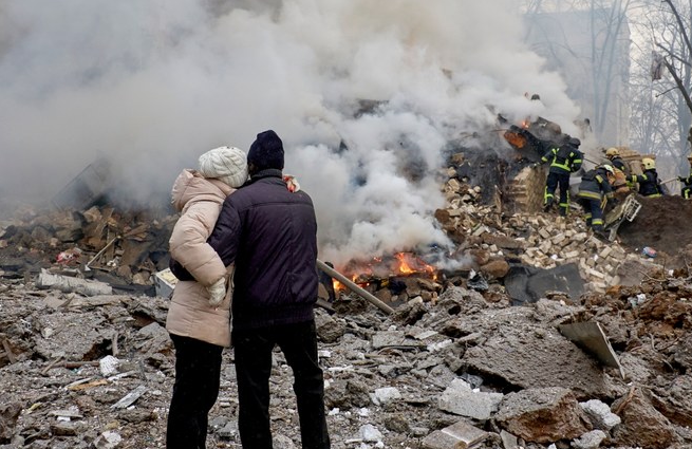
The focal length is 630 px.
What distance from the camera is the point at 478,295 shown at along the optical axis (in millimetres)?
6776

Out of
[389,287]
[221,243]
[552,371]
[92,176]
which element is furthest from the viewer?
[92,176]

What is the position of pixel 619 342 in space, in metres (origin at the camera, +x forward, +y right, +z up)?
(4.99, 2.21, -0.96)

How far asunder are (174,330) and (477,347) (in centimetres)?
252

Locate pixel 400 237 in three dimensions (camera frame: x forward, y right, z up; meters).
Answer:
(9.00, 0.79, -0.18)

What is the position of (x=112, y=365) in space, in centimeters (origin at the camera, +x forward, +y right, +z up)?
(486, -175, -105)

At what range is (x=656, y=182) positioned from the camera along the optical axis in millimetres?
12767

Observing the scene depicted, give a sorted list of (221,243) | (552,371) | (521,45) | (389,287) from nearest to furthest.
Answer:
1. (221,243)
2. (552,371)
3. (389,287)
4. (521,45)

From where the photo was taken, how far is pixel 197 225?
9.36ft

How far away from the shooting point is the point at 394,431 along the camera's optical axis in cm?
370

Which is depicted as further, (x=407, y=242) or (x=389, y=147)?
(x=389, y=147)

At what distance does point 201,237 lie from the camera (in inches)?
111

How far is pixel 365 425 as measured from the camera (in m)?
3.77

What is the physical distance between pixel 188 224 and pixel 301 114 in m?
8.84

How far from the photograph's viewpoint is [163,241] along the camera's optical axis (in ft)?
32.9

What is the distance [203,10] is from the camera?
13.3m

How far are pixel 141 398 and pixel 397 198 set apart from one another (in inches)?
239

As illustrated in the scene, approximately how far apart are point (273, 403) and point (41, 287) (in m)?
4.80

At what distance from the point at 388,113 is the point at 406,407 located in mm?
8902

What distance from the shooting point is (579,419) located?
3.56m

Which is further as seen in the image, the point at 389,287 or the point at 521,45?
the point at 521,45

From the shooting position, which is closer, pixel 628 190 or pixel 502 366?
pixel 502 366

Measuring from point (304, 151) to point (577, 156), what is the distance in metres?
5.37
